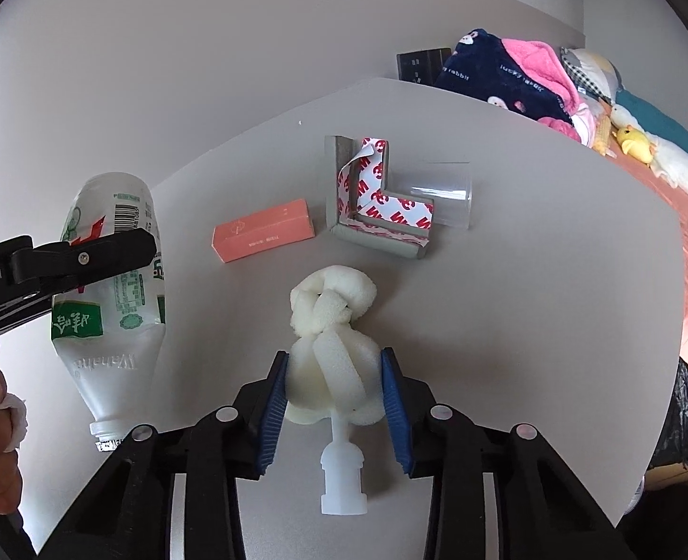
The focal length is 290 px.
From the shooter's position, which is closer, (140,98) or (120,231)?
(120,231)

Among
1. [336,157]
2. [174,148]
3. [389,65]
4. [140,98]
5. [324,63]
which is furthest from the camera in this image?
[389,65]

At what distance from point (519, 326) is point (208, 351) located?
6.65 inches

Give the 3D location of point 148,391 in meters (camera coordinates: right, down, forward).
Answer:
(-0.084, 0.048, 0.098)

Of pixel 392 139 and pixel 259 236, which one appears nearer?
pixel 259 236

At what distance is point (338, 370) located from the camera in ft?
0.346

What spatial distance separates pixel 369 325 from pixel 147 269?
4.44 inches

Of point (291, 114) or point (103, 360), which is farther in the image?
point (291, 114)

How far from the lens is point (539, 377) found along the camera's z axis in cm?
11.2

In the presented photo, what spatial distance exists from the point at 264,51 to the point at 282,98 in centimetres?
7.7

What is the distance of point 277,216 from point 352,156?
60 millimetres

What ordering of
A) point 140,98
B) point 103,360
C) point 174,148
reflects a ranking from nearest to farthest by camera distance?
point 103,360
point 140,98
point 174,148

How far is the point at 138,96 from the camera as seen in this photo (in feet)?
0.696

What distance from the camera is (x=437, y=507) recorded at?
46mm

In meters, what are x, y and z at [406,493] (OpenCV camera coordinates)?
(0.027, 0.087, 0.094)

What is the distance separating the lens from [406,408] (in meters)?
0.078

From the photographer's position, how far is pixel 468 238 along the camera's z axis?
0.169m

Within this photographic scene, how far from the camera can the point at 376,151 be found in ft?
0.488

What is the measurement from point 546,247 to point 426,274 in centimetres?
8.8

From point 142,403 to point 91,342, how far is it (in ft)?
0.117

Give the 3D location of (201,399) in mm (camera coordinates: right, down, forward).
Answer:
(-74, 62, 131)

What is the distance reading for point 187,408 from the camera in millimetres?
128

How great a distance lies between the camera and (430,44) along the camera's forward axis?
42.2 centimetres
